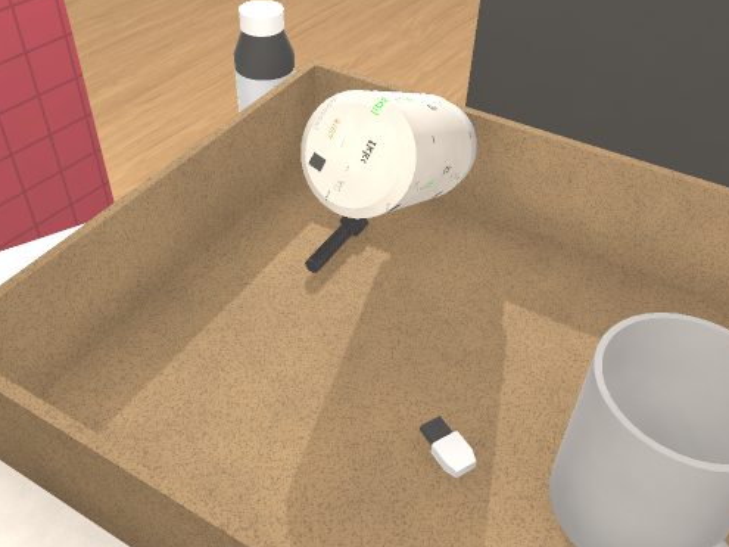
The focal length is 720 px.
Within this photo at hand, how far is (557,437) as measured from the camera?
1.197 ft

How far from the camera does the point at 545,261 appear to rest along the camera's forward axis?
45.9 cm

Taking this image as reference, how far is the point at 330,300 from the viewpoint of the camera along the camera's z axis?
42.8 cm

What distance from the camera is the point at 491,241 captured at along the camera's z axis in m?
0.471

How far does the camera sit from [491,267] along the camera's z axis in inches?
17.84

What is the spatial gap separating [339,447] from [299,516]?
40 mm

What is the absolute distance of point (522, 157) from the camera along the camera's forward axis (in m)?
0.449

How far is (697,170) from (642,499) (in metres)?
0.641

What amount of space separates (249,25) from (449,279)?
0.709 feet

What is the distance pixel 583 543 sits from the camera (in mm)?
318

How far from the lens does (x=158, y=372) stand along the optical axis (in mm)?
386

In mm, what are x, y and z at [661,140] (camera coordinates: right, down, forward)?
(340, -152, 825)

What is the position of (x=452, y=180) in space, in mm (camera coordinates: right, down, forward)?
(52, -55, 423)

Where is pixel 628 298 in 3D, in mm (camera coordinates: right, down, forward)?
(158, 15, 437)

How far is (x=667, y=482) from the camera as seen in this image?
0.265m
